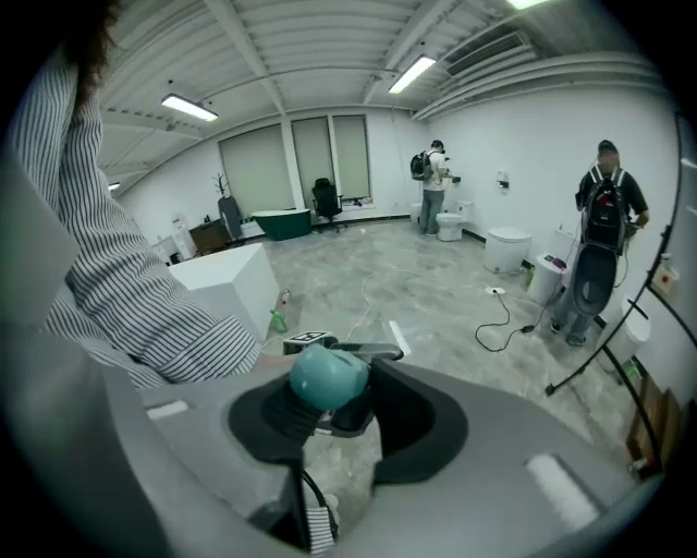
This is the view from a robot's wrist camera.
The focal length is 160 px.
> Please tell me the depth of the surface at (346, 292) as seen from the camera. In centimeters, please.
162.7cm
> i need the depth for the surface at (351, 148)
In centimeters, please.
326.9cm
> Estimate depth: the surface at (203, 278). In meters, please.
0.959m
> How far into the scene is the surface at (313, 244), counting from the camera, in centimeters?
290.9cm
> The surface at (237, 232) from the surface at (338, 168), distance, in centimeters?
284.2cm
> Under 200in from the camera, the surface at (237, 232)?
yes
